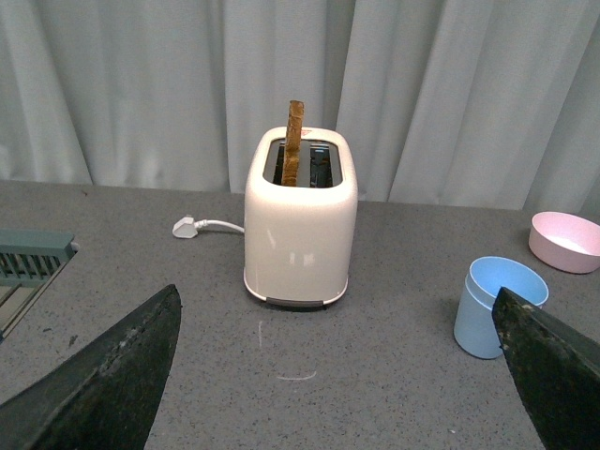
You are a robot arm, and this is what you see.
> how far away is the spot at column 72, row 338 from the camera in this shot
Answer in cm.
41.9
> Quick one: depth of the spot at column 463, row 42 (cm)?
55.6
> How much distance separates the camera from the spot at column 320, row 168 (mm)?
503
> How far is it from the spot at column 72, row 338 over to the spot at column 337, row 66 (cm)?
53.9
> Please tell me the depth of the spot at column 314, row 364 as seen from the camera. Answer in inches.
16.1
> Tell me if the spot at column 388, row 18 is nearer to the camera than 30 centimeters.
no
